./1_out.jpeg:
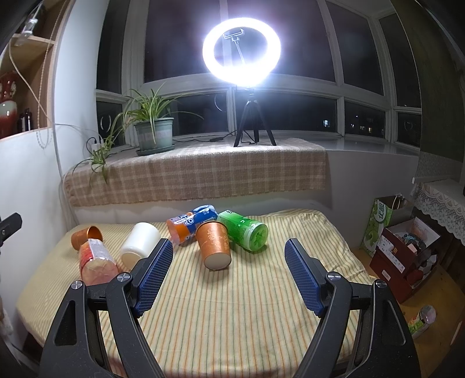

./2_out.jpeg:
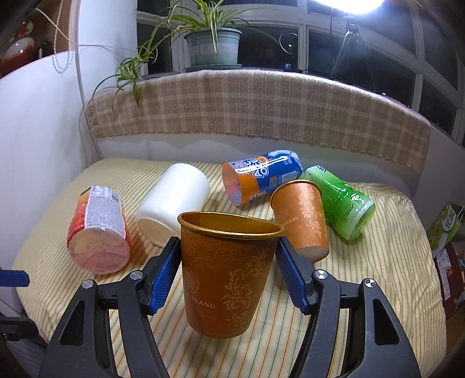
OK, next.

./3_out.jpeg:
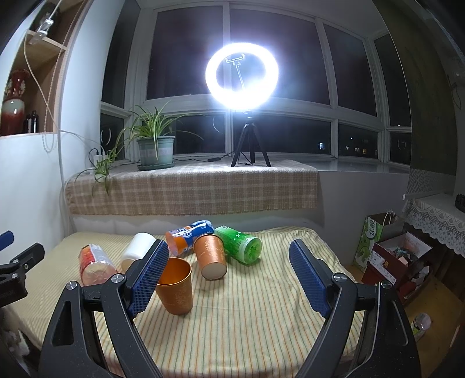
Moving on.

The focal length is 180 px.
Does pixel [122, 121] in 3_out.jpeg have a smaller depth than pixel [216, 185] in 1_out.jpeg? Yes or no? No.
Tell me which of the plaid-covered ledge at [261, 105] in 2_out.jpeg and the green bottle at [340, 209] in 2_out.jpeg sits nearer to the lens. green bottle
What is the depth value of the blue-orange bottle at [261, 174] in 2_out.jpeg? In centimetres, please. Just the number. 24.8
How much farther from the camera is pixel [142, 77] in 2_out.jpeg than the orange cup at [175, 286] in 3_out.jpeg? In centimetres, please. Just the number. 28.4
